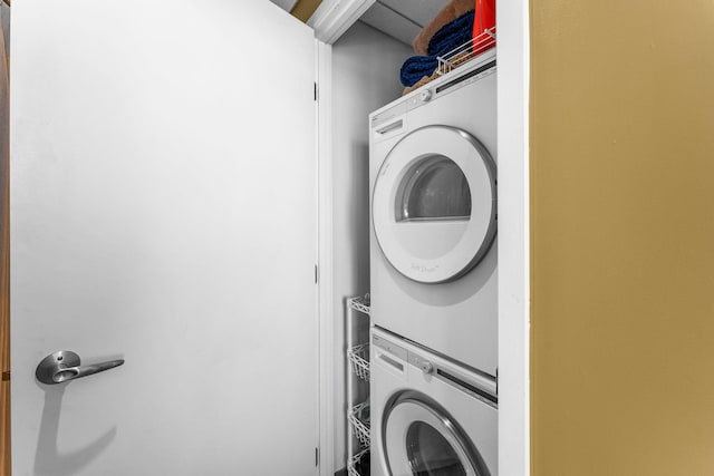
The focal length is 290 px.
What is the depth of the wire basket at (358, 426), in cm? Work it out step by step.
Edges: (362, 402), (364, 446)
Actual span ≈ 21.7 cm
Span in the image = √((364 − 362)² + (446 − 402)²) = 44 px
Depth = focal length × actual span / span in the image = 290 × 21.7 / 44 = 143.0 cm
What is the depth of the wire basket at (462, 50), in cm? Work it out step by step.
Edges: (434, 71), (496, 37)
Actual span ≈ 20.7 cm
Span in the image = √((496 − 434)² + (71 − 37)²) = 71 px
Depth = focal length × actual span / span in the image = 290 × 20.7 / 71 = 84.5 cm
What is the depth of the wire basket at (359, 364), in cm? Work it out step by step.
Edges: (360, 344), (363, 380)
Actual span ≈ 18.0 cm
Span in the image = √((363 − 360)² + (380 − 344)²) = 36 px
Depth = focal length × actual span / span in the image = 290 × 18.0 / 36 = 145.0 cm
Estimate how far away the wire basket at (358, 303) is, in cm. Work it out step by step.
Edges: (346, 304), (370, 304)
Actual span ≈ 11.6 cm
Span in the image = 370 − 346 = 24 px
Depth = focal length × actual span / span in the image = 290 × 11.6 / 24 = 140.2 cm
